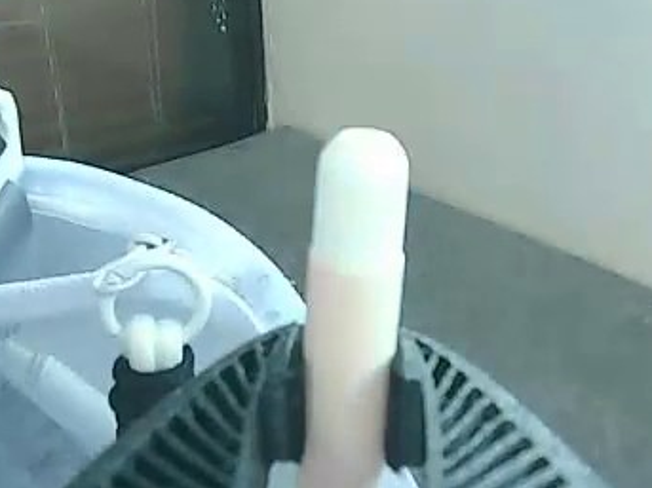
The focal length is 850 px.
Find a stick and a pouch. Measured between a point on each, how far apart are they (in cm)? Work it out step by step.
Stick: at (350, 281), depth ≈ 11.2 cm
Pouch: at (73, 236), depth ≈ 22.2 cm
Gap in the image plane ≈ 7.8 cm
Depth gap = 22.2 - 11.2 = 11.0 cm
Total distance = √(gap in the image plane² + depth gap²) = √(7.8² + 11.0²) = 13.5 cm
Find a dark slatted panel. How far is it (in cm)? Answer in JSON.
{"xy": [109, 16], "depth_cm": 73.9}
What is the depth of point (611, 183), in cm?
57.0
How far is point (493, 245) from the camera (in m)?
0.62
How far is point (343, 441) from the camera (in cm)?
12.0
